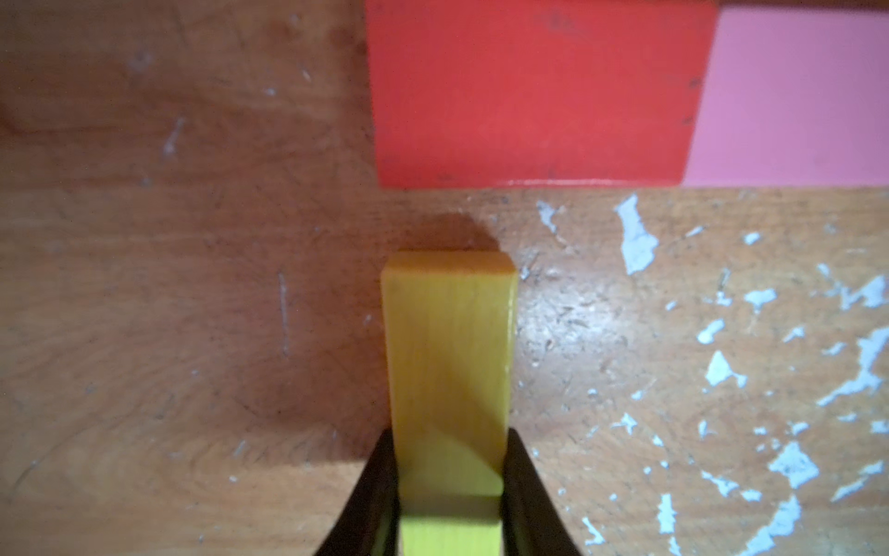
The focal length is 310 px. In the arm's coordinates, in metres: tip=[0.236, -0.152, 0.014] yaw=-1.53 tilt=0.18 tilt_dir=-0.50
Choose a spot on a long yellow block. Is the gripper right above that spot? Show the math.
Long yellow block: at (449, 294)
Where the gripper would land: (449, 445)
Error right in the picture ≈ -0.001 m
Error up in the picture ≈ 0.052 m
Picture right, in the arm's axes = (cos(yaw), sin(yaw)) = (cos(-1.53), sin(-1.53)) = (0.041, -0.999)
Picture up, in the arm's axes = (-sin(yaw), cos(yaw)) = (0.999, 0.041)
Move = error right · picture right + error up · picture up = -0.001 · (0.041, -0.999) + 0.052 · (0.999, 0.041) = (0.052, 0.003) m
Goal = tip + move = (0.236, -0.152) + (0.052, 0.003) = (0.288, -0.149) m
Length of the move = √(0.052² + 0.003²) = 0.052 m
Lined up (within 0.02 m)? 0.052 ≥ 0.02, so no
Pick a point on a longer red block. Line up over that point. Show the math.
Longer red block: at (606, 109)
Where the gripper would land: (449, 445)
Error right in the picture ≈ 0.029 m
Error up in the picture ≈ 0.086 m
Picture right, in the arm's axes = (cos(yaw), sin(yaw)) = (cos(-1.53), sin(-1.53)) = (0.041, -0.999)
Picture up, in the arm's axes = (-sin(yaw), cos(yaw)) = (0.999, 0.041)
Move = error right · picture right + error up · picture up = 0.029 · (0.041, -0.999) + 0.086 · (0.999, 0.041) = (0.087, -0.025) m
Goal = tip + move = (0.236, -0.152) + (0.087, -0.025) = (0.323, -0.177) m
Length of the move = √(0.087² + (-0.025)²) = 0.091 m
Lined up before moving (within 0.02 m)? 0.091 ≥ 0.02, so no
